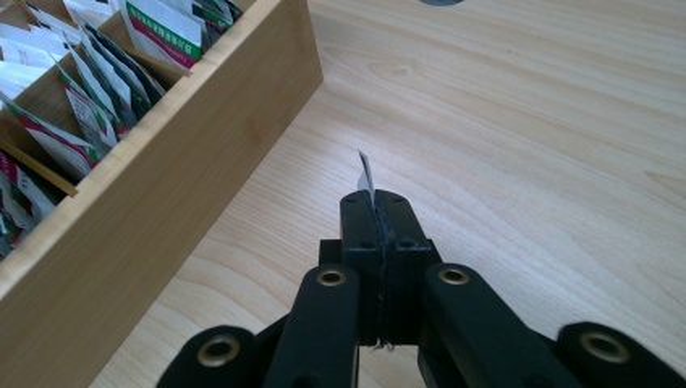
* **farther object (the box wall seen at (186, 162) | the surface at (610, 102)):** the surface at (610, 102)
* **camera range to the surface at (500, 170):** 20.3 centimetres
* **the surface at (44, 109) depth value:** 17.6 centimetres
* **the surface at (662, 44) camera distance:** 23.0 centimetres
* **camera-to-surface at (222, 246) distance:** 20.2 centimetres
